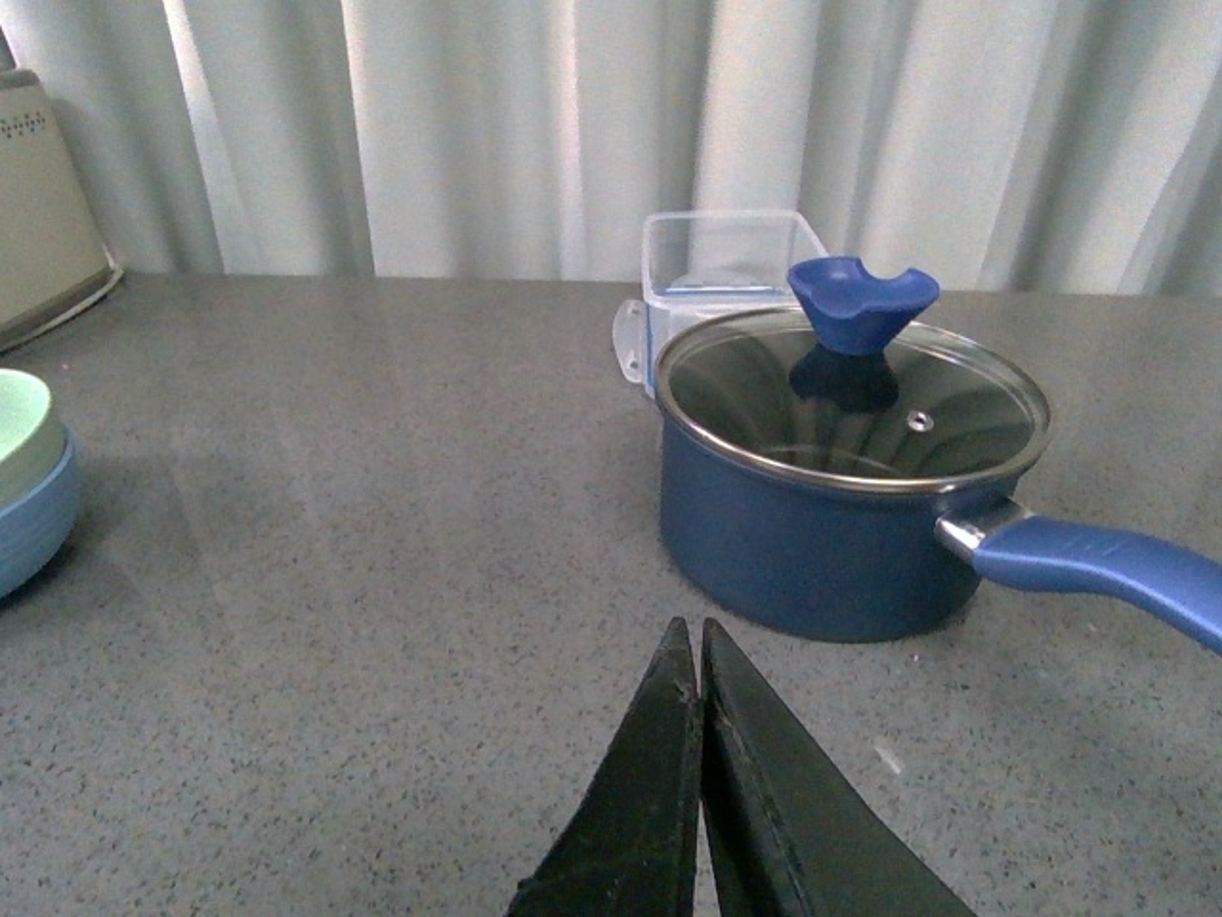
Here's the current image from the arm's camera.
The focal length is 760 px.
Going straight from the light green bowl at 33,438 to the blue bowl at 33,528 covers 1.6 inches.
